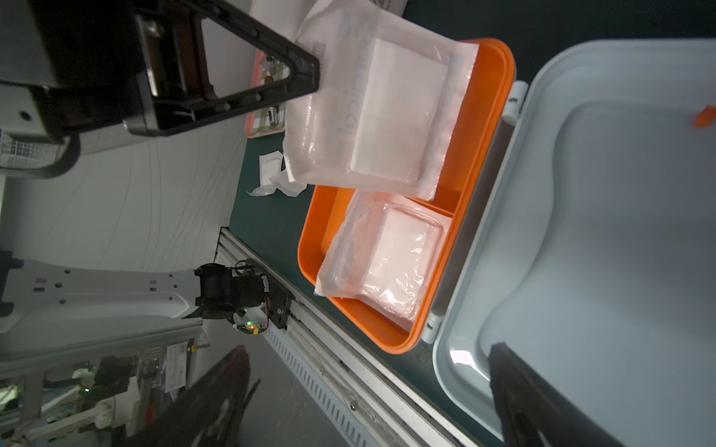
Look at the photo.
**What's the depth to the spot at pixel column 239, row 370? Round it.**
About 9 cm

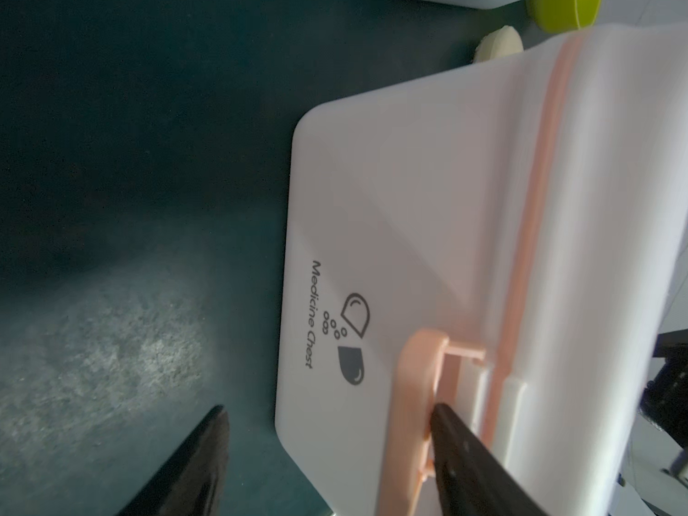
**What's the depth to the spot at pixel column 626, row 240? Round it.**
About 9 cm

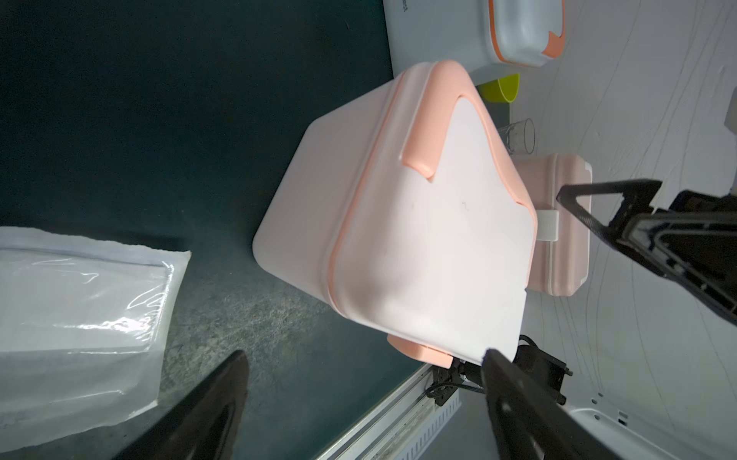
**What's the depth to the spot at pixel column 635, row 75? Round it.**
About 49 cm

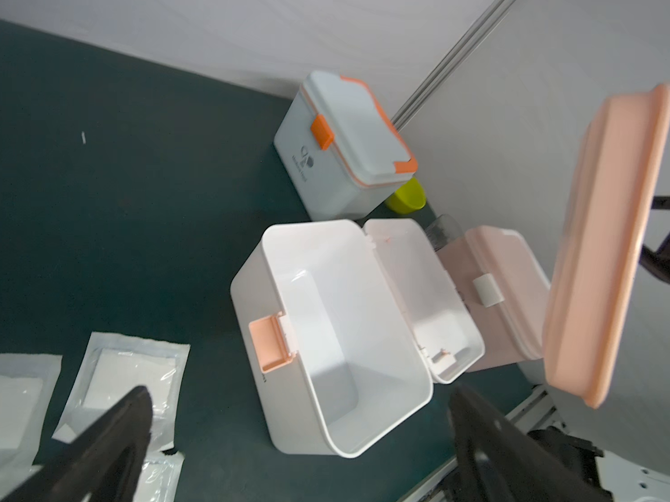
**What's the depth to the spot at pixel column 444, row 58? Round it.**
About 80 cm

